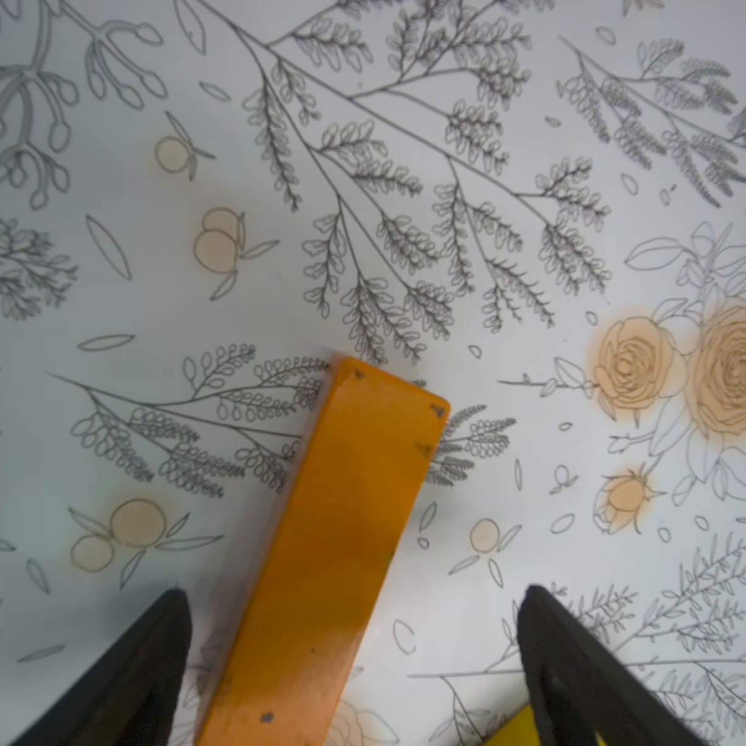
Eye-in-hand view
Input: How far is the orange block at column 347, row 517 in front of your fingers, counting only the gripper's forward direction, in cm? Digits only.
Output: 0.7
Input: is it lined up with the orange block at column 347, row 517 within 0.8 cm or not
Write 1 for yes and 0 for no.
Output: 0
